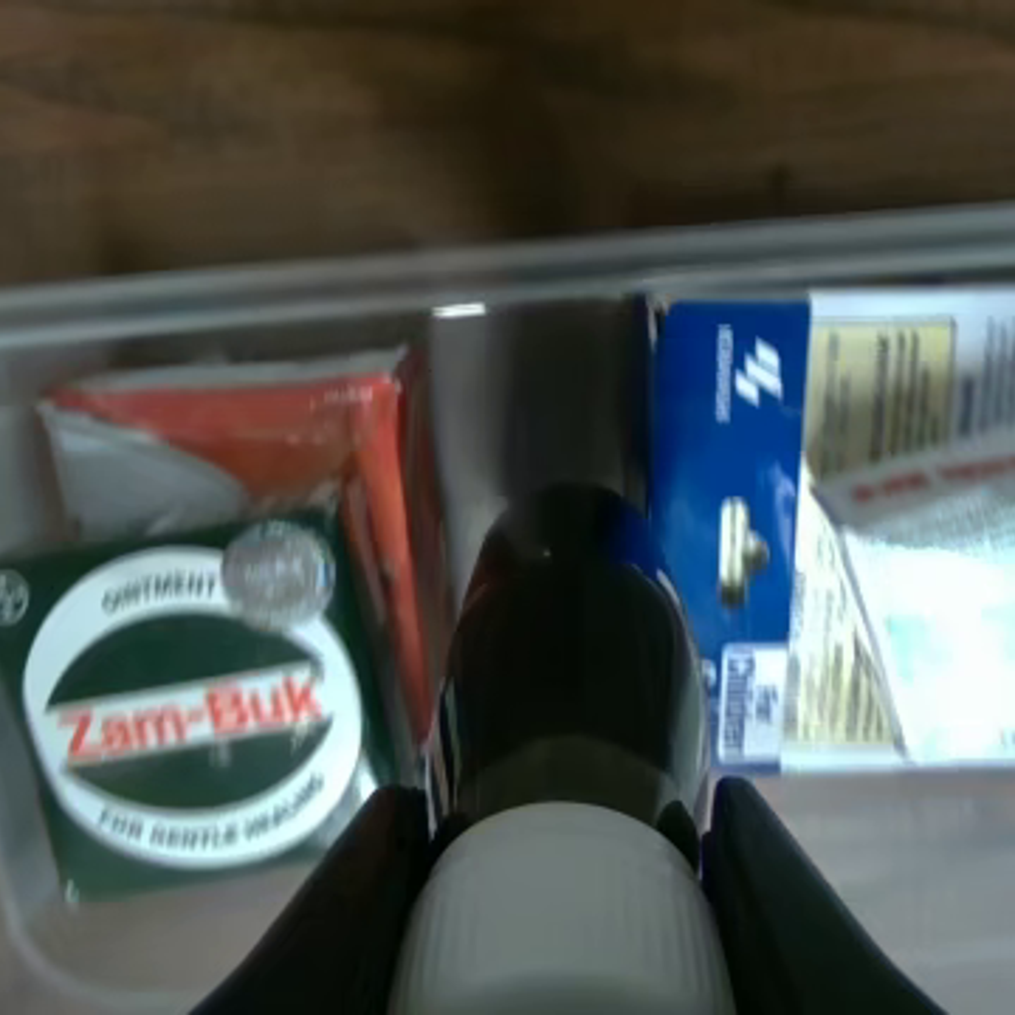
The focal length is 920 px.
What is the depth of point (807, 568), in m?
0.182
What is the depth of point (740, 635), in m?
0.187
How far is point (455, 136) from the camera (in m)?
0.190
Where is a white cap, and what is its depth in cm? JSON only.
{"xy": [565, 926], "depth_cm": 6.8}
